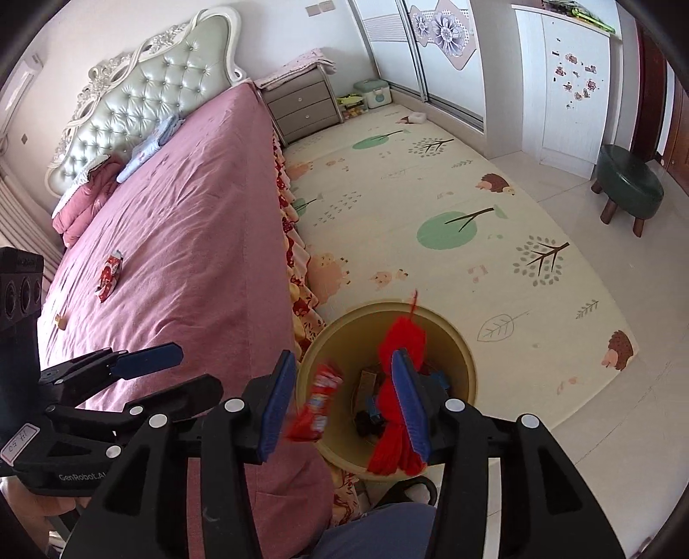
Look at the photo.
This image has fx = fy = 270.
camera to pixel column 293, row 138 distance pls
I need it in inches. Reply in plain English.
Roughly 58.9 inches from the viewpoint.
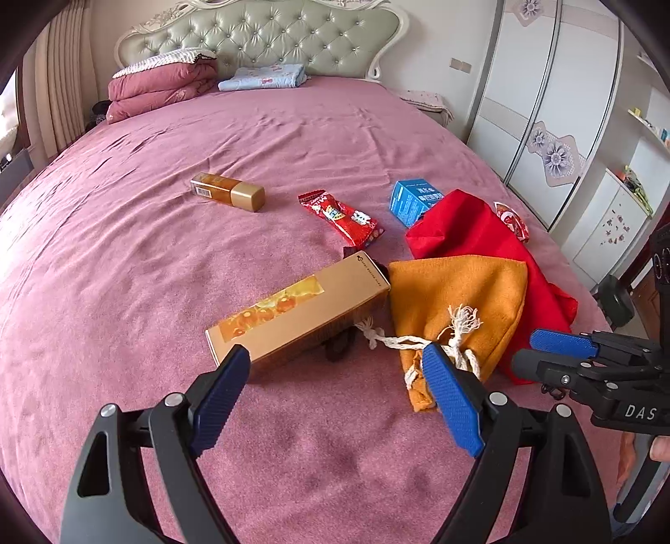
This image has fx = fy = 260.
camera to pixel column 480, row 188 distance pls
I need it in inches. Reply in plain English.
Roughly 17.2 inches from the viewpoint.
